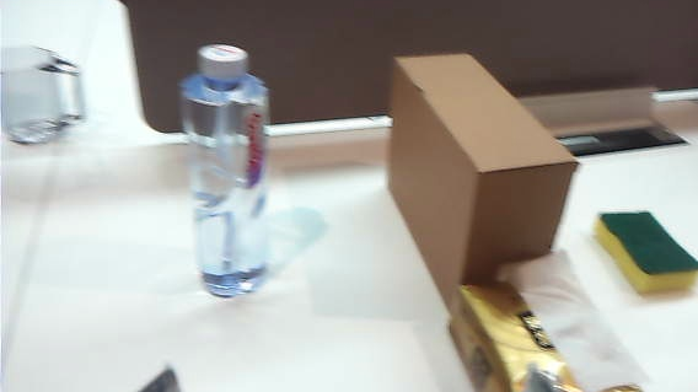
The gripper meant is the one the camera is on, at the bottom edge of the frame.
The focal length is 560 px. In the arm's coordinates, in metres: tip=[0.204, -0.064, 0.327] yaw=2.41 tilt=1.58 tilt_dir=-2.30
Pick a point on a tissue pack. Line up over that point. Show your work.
Tissue pack: at (541, 352)
Going straight down, the gripper lands: below the image
Error right in the image ≈ 0.123 m
Error up in the image ≈ 0.243 m
Image right, in the arm's axes = (cos(yaw), sin(yaw)) = (cos(2.41), sin(2.41)) = (-0.744, 0.668)
Image up, in the arm's axes = (-sin(yaw), cos(yaw)) = (-0.668, -0.744)
Move = error right × image right + error up × image up = 0.123 × (-0.744, 0.668) + 0.243 × (-0.668, -0.744) = (-0.254, -0.099) m
Target = tip + move = (0.204, -0.064) + (-0.254, -0.099) = (-0.050, -0.163) m
Length of the move = √((-0.254)² + (-0.099)²) = 0.273 m
Lined up before the move (within 0.02 m)? 0.273 ≥ 0.02, so no
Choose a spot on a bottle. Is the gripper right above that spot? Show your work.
Bottle: at (230, 180)
Going straight down, the gripper lands: below the image
Error right in the image ≈ -0.130 m
Error up in the image ≈ 0.335 m
Image right, in the arm's axes = (cos(yaw), sin(yaw)) = (cos(2.41), sin(2.41)) = (-0.744, 0.668)
Image up, in the arm's axes = (-sin(yaw), cos(yaw)) = (-0.668, -0.744)
Move = error right × image right + error up × image up = -0.130 × (-0.744, 0.668) + 0.335 × (-0.668, -0.744) = (-0.127, -0.336) m
Target = tip + move = (0.204, -0.064) + (-0.127, -0.336) = (0.077, -0.400) m
Length of the move = √((-0.127)² + (-0.336)²) = 0.359 m
Lined up (within 0.02 m)? 0.359 ≥ 0.02, so no
